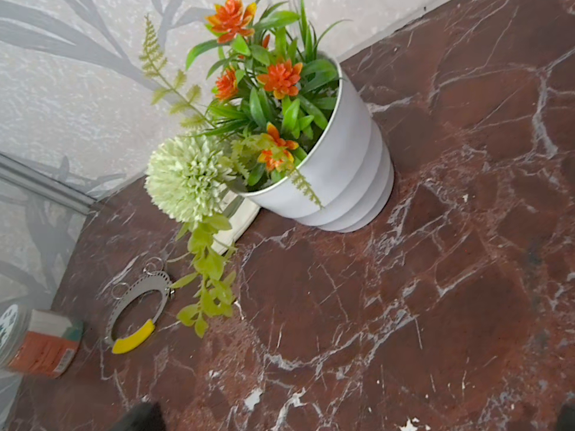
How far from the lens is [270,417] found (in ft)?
1.172

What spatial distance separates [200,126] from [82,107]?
49.5 cm

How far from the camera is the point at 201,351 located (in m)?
0.460

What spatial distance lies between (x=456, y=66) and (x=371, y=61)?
4.78 inches

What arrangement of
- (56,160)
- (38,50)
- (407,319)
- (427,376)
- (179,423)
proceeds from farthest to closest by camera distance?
(56,160)
(38,50)
(179,423)
(407,319)
(427,376)

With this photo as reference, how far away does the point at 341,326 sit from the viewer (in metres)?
0.342

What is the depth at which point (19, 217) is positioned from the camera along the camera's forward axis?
0.872m

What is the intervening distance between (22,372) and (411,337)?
0.576m

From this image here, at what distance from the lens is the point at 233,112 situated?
0.295 meters

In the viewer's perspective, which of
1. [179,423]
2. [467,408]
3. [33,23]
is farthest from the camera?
[33,23]

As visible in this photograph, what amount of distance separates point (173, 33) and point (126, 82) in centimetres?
13.2

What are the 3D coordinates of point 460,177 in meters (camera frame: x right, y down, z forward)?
(0.146, -0.029, 0.315)

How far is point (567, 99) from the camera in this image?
0.276 m

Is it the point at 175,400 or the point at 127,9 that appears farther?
the point at 127,9

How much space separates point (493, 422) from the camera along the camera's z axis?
0.234 m

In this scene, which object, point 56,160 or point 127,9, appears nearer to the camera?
point 127,9

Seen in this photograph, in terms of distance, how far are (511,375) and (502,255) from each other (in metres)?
0.076

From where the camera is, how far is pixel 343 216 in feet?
1.112

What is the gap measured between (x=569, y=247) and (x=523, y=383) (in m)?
0.088

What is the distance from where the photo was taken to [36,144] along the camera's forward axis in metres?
0.812

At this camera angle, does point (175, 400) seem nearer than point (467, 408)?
No

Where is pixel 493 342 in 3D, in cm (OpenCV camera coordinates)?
(13.8, 8.0, 25.1)

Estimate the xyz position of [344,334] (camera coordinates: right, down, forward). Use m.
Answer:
(0.050, 0.093, 0.338)
